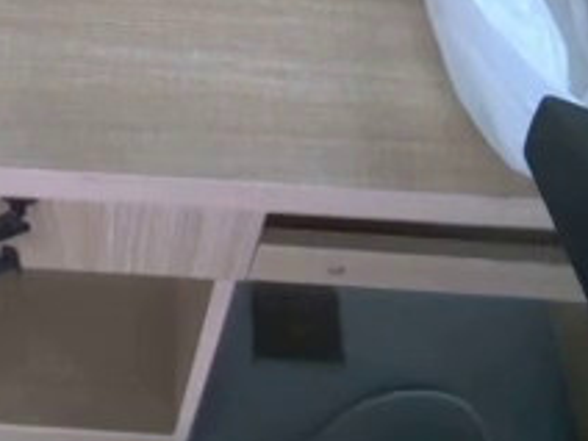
Query: quick q: the point at x=525, y=209 under 23 cm from the cam?
Result: no
Query: Of the point at x=131, y=434 and the point at x=345, y=398, which is a longer way from the camera?
Result: the point at x=345, y=398
Query: At what distance from the camera does the point at x=478, y=439 appear? No need to be exact.
Result: 122 cm
